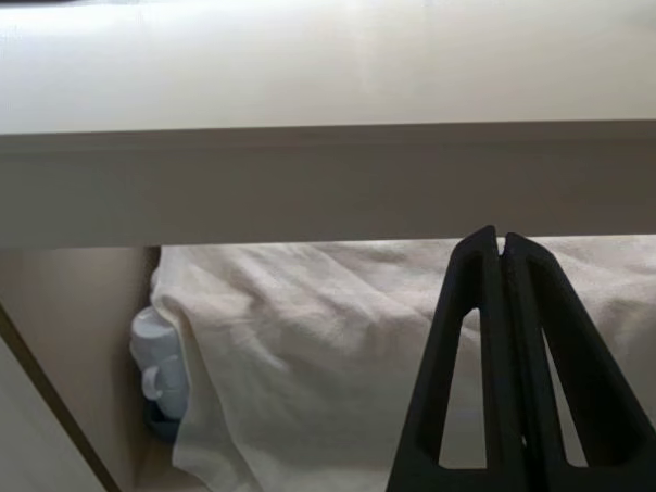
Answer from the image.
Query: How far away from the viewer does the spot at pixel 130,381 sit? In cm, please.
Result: 83.9
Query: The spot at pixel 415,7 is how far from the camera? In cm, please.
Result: 59.8
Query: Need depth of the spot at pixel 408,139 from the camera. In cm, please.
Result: 46.4
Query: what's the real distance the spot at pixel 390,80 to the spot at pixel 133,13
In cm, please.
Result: 25.9
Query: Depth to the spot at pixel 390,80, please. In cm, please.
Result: 50.4
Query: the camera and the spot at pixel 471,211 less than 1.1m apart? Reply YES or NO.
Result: YES.
